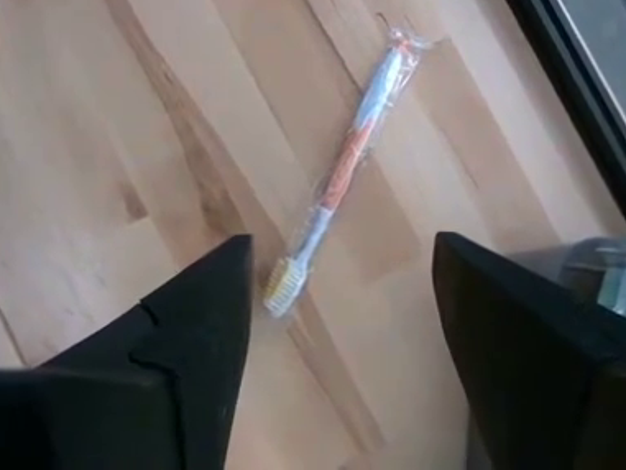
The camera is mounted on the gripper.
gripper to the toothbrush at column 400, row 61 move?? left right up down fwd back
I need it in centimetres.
It needs 4.7 cm to the right, 0.2 cm up and 23.5 cm forward.

